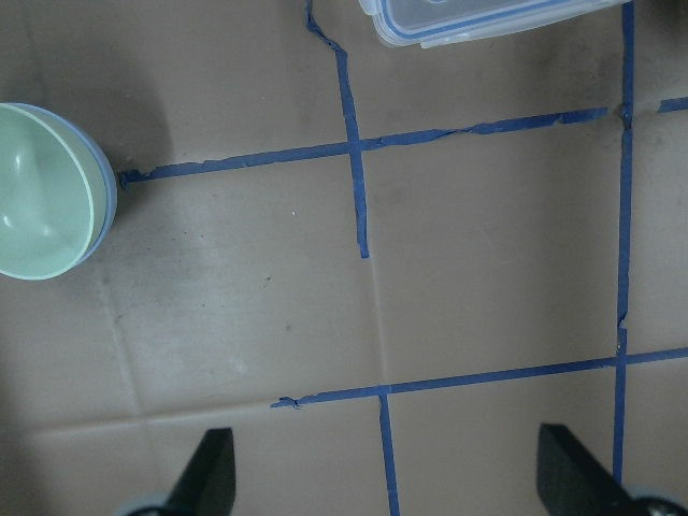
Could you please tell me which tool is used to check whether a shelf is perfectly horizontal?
A spirit level
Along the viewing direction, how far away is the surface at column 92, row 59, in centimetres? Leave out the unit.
40.6
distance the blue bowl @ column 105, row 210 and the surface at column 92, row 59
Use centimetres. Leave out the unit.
12.8
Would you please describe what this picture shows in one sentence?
Two dark gripper fingers reach over a brownish surface marked with strips of blue tape, with nested pale green and light blue bowls at the left and part of a clear plastic container at the top.
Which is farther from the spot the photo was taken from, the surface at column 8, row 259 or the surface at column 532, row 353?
surface at column 532, row 353
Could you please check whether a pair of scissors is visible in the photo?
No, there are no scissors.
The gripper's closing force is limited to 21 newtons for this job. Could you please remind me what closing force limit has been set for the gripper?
21 newtons
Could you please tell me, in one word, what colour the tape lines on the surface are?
Blue
